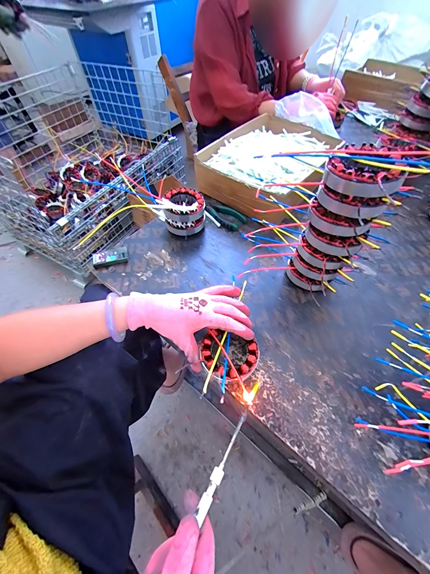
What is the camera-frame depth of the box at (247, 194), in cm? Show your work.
Edges: (200, 151), (304, 202)
True size across the view ~ 29.2 cm
Size in the image = sqrt((304 - 200)**2 + (202 - 151)**2) = 116 px
Focal length ~ 240 px
Depth = focal length * true size / size in the image = 240 * 29.2 / 116 = 60.4 cm
